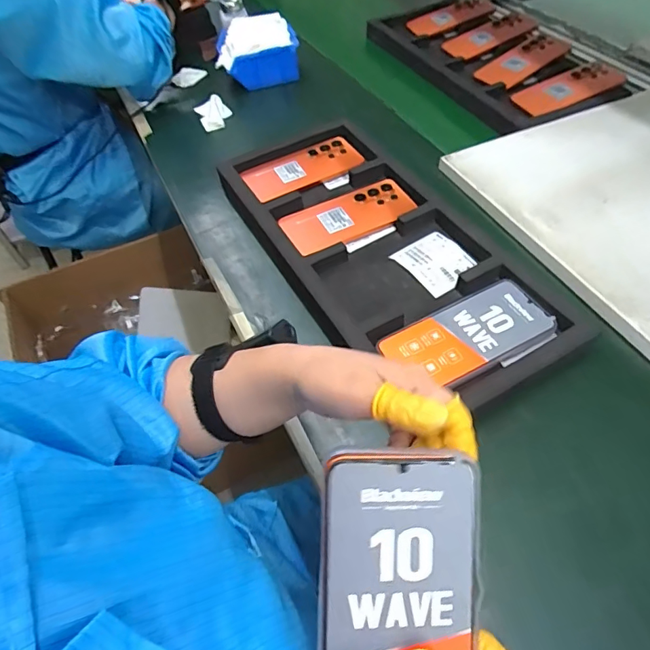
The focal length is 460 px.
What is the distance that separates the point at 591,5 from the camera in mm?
1147

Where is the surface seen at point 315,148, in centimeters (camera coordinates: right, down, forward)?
(-1.4, -26.1, 68.7)

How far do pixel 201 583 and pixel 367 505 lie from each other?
103 millimetres

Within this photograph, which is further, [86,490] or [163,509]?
[163,509]

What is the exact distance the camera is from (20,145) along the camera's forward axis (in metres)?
0.88

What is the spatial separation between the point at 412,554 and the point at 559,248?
435mm

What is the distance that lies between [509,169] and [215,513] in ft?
1.85

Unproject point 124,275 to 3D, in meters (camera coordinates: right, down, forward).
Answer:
(-0.422, -0.105, 0.975)

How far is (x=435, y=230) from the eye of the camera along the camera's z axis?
22.72 inches

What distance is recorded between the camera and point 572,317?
1.518 feet

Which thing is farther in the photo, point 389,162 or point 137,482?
point 389,162

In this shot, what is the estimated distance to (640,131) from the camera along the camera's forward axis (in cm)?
67.9

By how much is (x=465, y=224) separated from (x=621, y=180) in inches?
9.11

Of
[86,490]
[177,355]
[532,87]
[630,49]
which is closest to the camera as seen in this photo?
[86,490]

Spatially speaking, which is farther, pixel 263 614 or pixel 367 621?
pixel 263 614

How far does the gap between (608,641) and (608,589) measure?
0.113ft

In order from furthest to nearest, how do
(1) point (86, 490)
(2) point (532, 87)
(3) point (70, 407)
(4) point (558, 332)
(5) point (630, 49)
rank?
(5) point (630, 49) > (2) point (532, 87) > (4) point (558, 332) > (3) point (70, 407) > (1) point (86, 490)

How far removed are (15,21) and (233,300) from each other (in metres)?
0.57

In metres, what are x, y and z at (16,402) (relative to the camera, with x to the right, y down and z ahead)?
(-0.151, 0.038, 0.227)

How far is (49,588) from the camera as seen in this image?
19.3 centimetres

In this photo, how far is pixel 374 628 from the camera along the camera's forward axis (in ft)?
0.76

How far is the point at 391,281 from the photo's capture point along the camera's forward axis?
1.781 ft

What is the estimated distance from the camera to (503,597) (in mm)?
359
